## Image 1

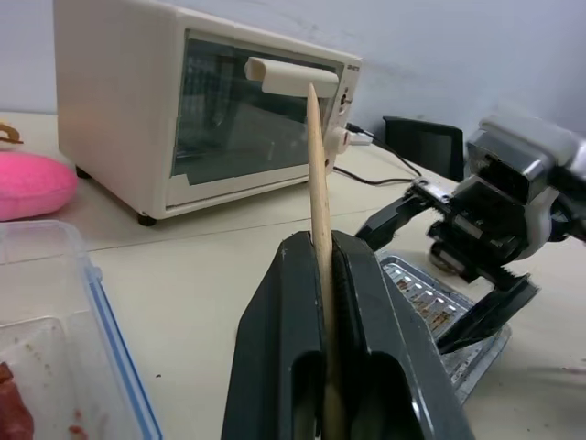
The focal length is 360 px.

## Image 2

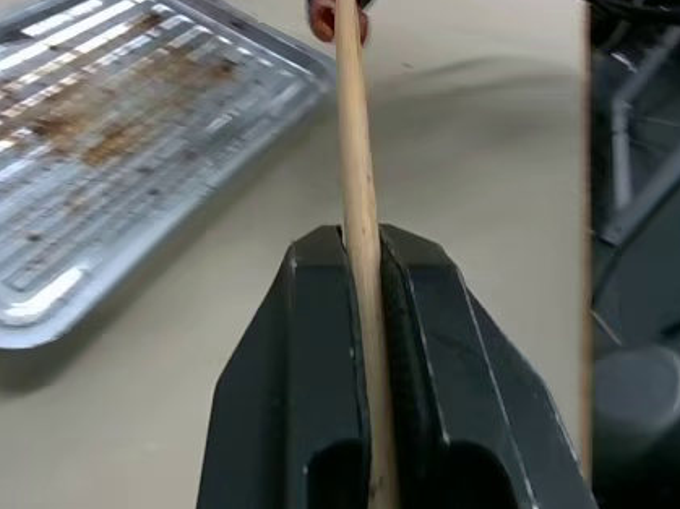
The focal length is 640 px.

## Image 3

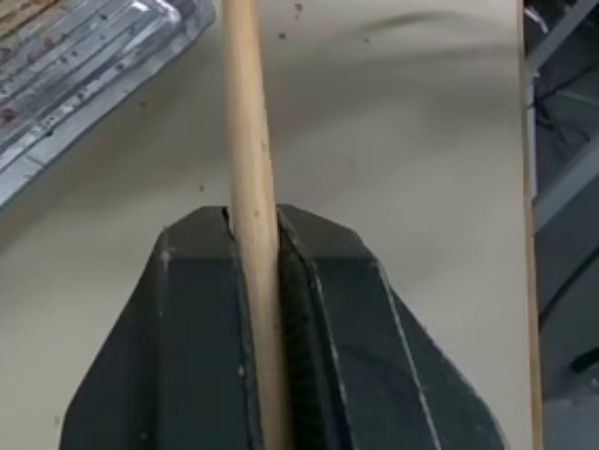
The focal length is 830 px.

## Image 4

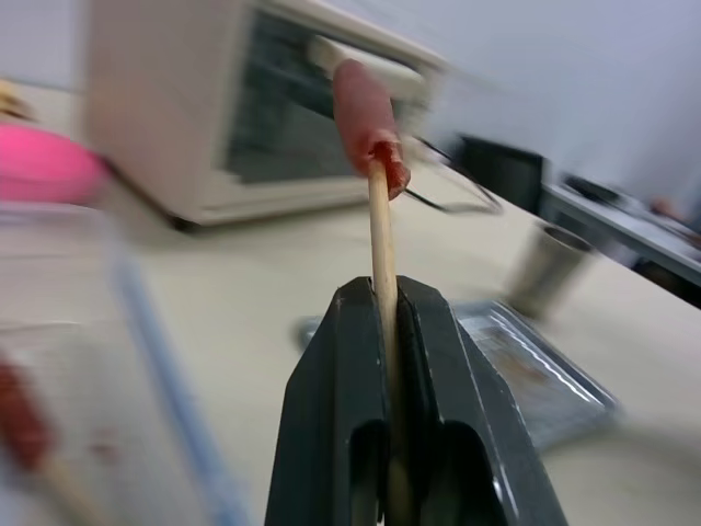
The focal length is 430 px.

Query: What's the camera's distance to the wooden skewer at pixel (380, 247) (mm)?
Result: Roughly 94mm.
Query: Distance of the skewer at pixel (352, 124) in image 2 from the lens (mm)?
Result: Roughly 105mm.
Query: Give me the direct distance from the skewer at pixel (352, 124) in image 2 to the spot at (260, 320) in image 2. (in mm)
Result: Roughly 44mm.
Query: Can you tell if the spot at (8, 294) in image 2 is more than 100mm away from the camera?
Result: Yep.
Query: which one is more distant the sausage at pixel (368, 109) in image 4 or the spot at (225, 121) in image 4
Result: The spot at (225, 121) in image 4.
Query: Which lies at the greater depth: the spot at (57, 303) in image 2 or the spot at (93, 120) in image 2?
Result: The spot at (93, 120) in image 2.
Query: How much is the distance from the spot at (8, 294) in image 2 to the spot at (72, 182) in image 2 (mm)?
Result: Roughly 56mm.
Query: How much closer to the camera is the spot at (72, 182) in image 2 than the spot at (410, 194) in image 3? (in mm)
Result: 91mm.
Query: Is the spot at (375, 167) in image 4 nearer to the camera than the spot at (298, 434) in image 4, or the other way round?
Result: The spot at (298, 434) in image 4.
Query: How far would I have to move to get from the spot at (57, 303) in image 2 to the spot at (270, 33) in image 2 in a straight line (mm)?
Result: Roughly 198mm.
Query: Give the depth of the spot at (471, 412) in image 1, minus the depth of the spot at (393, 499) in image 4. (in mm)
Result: 193mm.
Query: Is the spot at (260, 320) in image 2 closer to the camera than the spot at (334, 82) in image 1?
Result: Yep.
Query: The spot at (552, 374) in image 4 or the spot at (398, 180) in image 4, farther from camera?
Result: The spot at (552, 374) in image 4.
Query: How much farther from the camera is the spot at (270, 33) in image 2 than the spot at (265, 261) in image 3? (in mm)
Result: 245mm.
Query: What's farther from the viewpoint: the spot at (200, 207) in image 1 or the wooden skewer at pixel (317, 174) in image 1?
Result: The spot at (200, 207) in image 1.
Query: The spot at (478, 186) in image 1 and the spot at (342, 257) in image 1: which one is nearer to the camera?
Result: The spot at (342, 257) in image 1.
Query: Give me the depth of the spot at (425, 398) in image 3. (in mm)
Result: Roughly 68mm.
